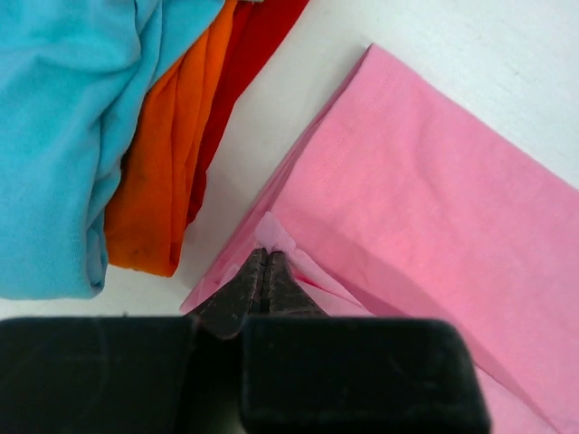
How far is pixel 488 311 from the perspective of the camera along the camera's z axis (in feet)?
0.709

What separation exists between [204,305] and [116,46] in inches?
4.27

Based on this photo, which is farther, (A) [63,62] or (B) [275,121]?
(B) [275,121]

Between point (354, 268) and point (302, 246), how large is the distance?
34 millimetres

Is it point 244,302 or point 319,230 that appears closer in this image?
point 244,302

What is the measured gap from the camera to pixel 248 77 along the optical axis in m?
0.202

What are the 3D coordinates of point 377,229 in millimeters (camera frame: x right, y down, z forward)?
(56, 5, 210)

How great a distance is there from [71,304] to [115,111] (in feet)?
0.473

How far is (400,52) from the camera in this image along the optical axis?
203mm

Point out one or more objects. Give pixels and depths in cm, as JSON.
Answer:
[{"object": "teal t-shirt", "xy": [63, 136], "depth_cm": 13.7}]

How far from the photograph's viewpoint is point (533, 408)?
0.221 meters

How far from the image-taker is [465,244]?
0.697 feet

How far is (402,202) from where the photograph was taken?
209 millimetres

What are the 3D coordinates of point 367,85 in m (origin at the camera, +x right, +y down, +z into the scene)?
(0.049, -0.077, 0.202)

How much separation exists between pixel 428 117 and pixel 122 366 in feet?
0.702

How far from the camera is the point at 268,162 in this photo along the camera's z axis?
212 mm

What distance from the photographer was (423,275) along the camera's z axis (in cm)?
21.4

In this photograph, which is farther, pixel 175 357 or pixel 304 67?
pixel 304 67
